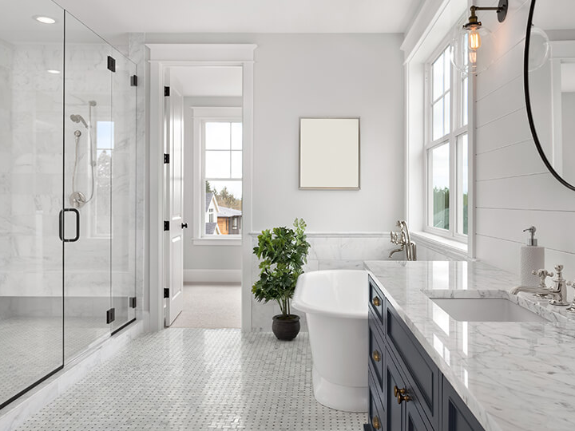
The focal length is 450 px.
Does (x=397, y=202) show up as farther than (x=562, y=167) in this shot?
Yes

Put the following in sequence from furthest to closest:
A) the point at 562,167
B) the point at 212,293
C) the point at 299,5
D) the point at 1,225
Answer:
1. the point at 212,293
2. the point at 299,5
3. the point at 1,225
4. the point at 562,167

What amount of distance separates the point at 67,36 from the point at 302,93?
1.81 metres

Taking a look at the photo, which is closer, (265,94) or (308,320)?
(308,320)

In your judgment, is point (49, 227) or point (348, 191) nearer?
point (49, 227)

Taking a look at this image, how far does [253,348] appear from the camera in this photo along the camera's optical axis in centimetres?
343

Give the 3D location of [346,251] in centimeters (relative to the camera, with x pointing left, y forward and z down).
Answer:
(-51, 382, 31)

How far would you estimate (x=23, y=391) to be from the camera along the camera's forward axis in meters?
2.37

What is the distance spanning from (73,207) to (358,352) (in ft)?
6.36

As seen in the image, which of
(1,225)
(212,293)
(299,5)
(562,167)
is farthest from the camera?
(212,293)

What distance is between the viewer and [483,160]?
2166 millimetres

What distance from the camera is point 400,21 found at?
3.54 meters

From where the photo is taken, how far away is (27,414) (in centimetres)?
231

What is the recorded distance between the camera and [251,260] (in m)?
3.85

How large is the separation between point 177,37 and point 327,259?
2.30 meters

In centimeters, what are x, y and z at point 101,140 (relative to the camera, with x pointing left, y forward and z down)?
(131, 318, -53)

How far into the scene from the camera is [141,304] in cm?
386

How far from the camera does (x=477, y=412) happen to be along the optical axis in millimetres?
636

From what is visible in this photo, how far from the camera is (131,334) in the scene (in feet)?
11.9

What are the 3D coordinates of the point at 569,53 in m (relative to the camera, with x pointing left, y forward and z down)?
(-0.86, 1.34, -0.49)

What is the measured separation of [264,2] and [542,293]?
284 cm

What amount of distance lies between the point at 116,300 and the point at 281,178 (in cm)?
164

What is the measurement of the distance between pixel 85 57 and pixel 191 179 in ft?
10.4
